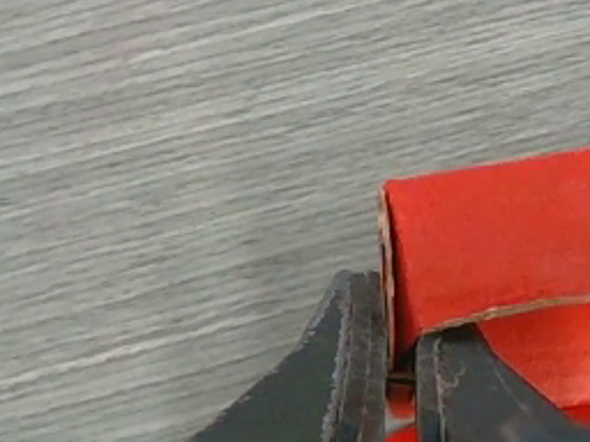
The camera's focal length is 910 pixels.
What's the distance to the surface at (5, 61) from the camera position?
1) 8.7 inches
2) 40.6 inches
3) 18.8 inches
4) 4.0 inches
1)

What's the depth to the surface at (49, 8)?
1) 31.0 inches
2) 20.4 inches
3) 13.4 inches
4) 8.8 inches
4)

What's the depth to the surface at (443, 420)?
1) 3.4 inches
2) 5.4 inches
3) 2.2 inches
1)

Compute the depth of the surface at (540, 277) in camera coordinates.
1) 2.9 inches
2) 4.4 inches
2)

